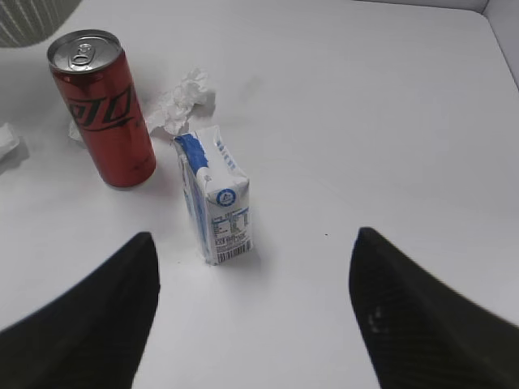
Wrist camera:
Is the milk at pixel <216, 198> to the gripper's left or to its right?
Left.
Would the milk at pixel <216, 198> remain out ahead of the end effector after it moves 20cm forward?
No.
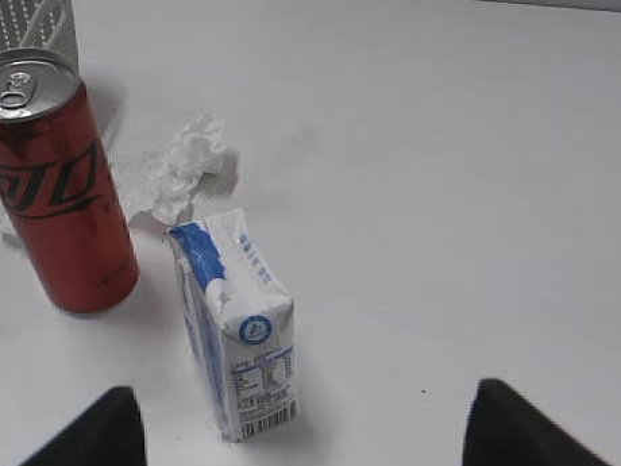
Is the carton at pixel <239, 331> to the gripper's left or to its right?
Left.
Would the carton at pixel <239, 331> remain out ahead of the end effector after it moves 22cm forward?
No.
